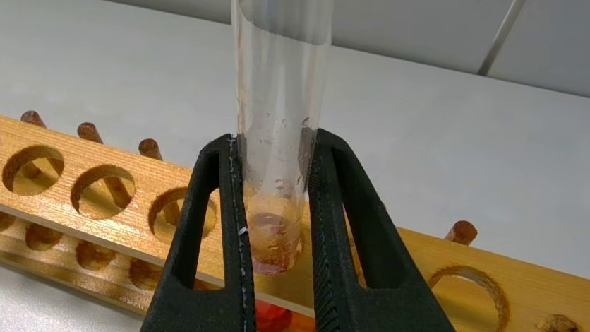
The distance from the camera to the spot at [166, 28] is 13 in.
From the look of it, the spot at [350, 8] is 12 in from the camera.
From where the picture was taken, the spot at [71, 26] is about 13 in away.
